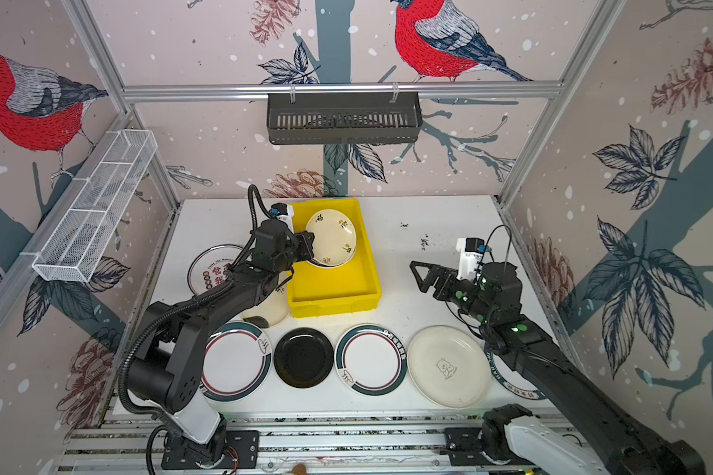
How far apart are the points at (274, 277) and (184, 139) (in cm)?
65.4
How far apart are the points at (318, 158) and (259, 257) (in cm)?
56.2
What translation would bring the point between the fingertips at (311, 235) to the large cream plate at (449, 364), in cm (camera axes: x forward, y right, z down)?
-5.1, 34.4, 32.2
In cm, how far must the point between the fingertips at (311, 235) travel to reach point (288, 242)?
11.8
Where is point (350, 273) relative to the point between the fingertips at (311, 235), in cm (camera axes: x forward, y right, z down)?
12.3, 11.1, 11.6
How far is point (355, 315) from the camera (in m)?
0.952
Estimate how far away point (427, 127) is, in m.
1.091
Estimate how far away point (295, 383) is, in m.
0.822
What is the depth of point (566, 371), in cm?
51.4
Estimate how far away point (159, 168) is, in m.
1.160
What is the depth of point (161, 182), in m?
1.198
